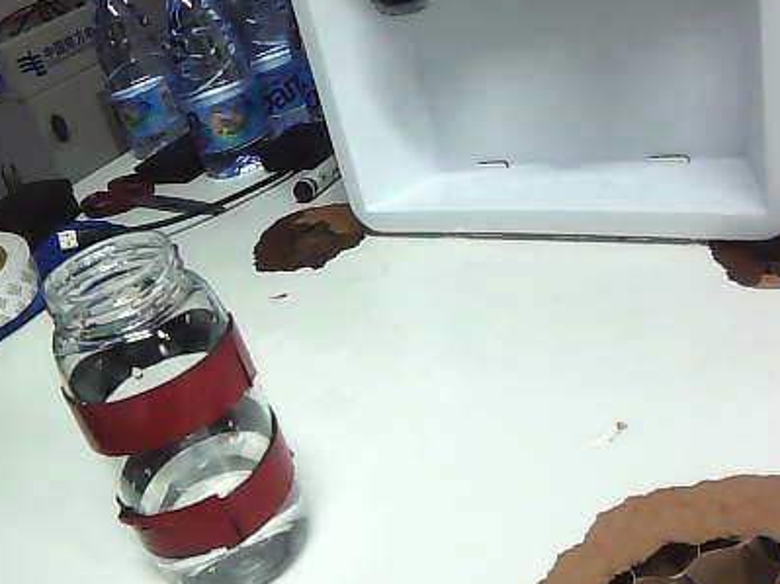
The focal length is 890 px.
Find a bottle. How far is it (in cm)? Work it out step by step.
Position in the image: (214, 81)
Edges: (173, 82), (242, 54)
Size in the image = √((242 - 173)² + (82 - 54)²) = 74 px
Physical size ≈ 6.0 cm
Distance = focal length × physical size / size in the image = 890 × 6.0 / 74 = 72.2 cm
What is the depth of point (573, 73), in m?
0.451
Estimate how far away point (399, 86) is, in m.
0.516
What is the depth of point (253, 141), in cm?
74.1
